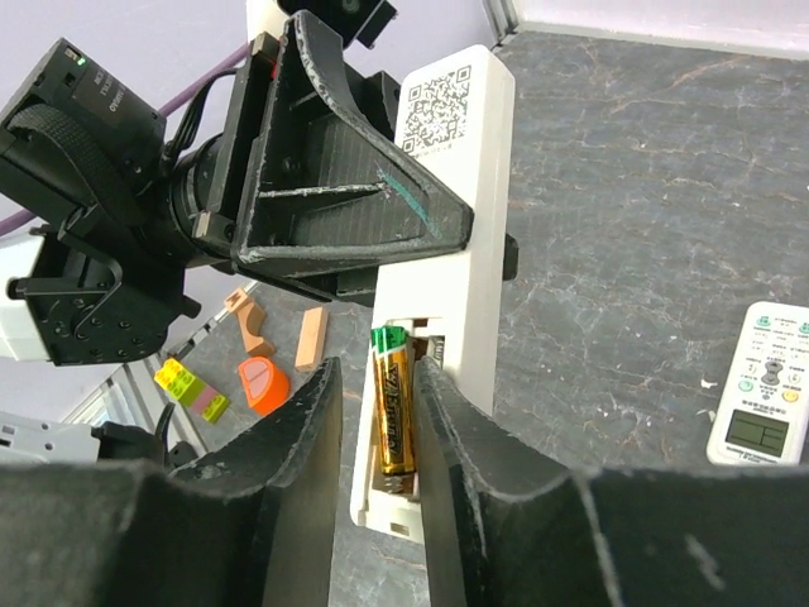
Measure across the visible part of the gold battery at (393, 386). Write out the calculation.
Actual size ~ 4.7 cm
Edges: (389, 326), (401, 490)
Size in the image = sqrt((401 - 389)**2 + (490 - 326)**2) = 164 px
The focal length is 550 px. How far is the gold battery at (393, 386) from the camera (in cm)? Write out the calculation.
Distance = focal length * actual size / size in the image = 550 * 4.7 / 164 = 15.8 cm
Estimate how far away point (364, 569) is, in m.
0.44
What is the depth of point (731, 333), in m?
0.42
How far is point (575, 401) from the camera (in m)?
0.44
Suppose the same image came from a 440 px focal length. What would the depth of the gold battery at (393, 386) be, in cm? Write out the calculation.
Distance = focal length * actual size / size in the image = 440 * 4.7 / 164 = 12.6 cm
